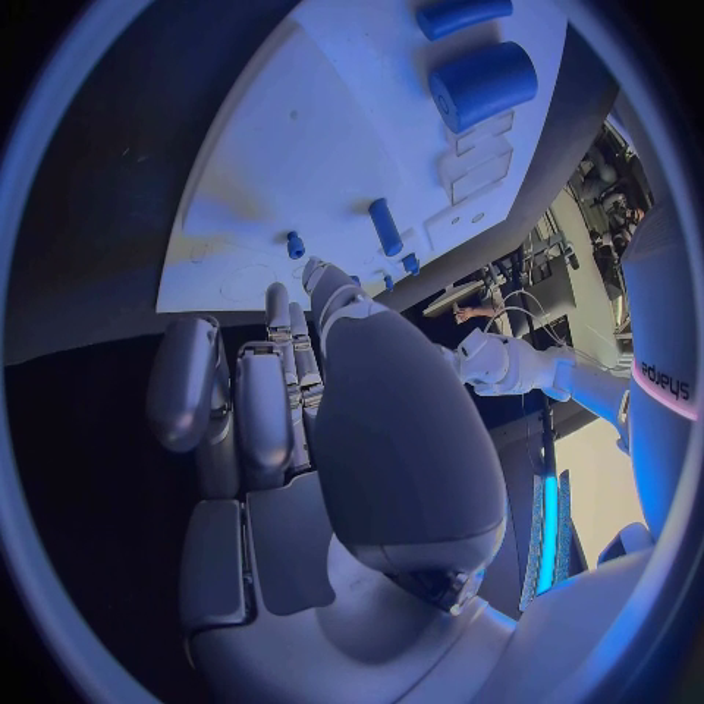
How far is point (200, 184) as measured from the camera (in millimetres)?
79

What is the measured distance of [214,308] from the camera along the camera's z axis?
0.680 ft

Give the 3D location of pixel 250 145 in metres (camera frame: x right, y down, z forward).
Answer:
(-0.052, -0.089, 0.077)

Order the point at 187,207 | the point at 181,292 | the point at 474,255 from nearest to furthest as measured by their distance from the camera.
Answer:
the point at 187,207 → the point at 181,292 → the point at 474,255

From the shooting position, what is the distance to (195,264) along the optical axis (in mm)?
135

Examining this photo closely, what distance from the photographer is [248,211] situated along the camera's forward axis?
0.385ft

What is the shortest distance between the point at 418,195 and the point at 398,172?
47mm

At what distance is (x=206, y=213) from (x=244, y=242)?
4.4cm

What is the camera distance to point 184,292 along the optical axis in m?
0.153

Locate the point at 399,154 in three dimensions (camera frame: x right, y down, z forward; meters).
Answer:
(0.041, -0.122, 0.121)

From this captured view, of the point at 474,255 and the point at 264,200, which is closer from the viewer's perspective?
the point at 264,200

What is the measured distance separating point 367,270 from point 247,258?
0.614 feet

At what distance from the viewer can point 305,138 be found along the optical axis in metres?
0.089

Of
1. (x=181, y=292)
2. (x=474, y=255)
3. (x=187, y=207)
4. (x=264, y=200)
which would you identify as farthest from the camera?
(x=474, y=255)

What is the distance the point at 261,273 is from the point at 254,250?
0.039 m

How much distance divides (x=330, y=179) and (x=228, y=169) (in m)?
0.073

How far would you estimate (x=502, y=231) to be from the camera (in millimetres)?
343

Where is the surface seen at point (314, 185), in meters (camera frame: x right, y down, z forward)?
(-0.023, -0.097, 0.124)

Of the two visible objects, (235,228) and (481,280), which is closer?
(235,228)

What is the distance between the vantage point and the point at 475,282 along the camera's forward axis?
58.60 inches

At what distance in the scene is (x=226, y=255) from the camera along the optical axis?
0.478ft

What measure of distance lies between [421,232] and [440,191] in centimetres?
6.7

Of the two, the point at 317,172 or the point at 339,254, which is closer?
the point at 317,172
